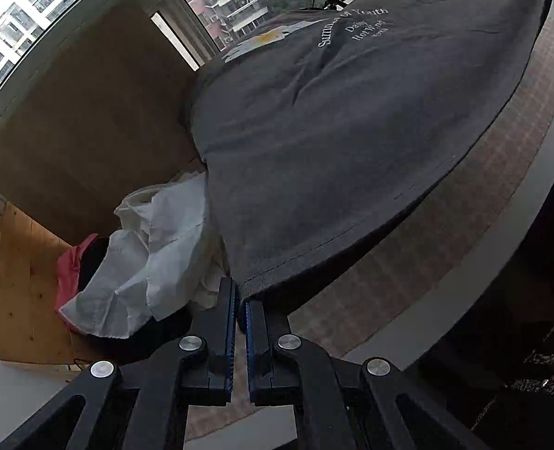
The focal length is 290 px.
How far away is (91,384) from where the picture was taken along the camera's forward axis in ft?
0.179

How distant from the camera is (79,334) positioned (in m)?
0.416

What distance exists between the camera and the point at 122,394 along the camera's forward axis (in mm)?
59

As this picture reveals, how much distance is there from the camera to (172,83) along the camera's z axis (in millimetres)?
477

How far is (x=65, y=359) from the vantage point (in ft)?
1.255

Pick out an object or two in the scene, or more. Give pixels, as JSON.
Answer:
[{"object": "wooden panel", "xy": [77, 118]}]

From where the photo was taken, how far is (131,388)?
0.061m

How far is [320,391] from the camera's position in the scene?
61 mm

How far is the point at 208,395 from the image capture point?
6.7 centimetres
